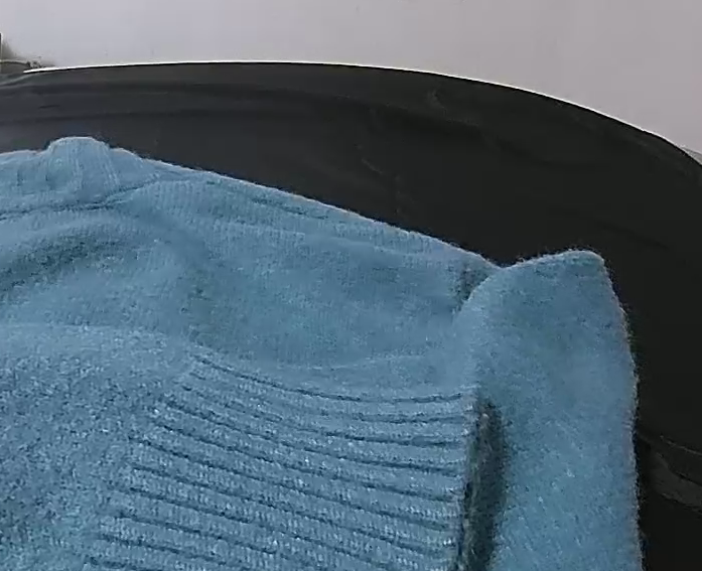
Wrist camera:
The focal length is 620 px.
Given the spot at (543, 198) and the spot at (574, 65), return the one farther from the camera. the spot at (574, 65)
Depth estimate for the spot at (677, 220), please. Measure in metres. 0.317 meters
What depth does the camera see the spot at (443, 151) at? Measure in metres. 0.315 meters
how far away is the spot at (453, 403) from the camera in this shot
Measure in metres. 0.121 meters
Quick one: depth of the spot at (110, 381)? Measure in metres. 0.121 meters
